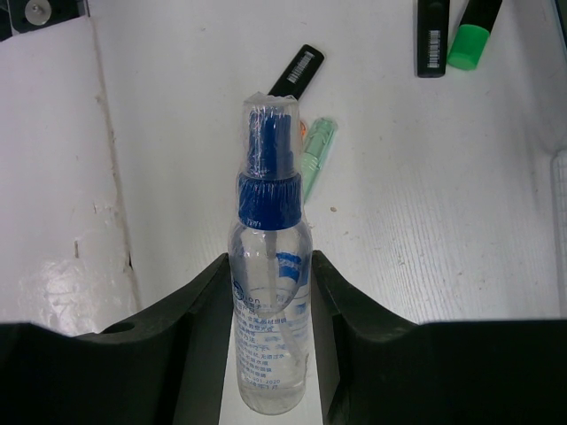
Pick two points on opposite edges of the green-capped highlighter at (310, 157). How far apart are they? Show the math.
Physical size ~ 2.0 cm
Endpoints: (302, 154), (323, 163)
Size in the image = sqrt((323 - 302)**2 + (163 - 154)**2) = 23 px
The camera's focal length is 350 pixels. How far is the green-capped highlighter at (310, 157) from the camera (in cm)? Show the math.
Distance = focal length * physical size / size in the image = 350 * 2.0 / 23 = 30.4 cm
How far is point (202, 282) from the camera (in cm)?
10.8
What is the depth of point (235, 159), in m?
0.336
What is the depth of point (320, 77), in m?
0.327
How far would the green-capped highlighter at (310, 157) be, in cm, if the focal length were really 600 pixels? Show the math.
Distance = focal length * physical size / size in the image = 600 * 2.0 / 23 = 52.2 cm
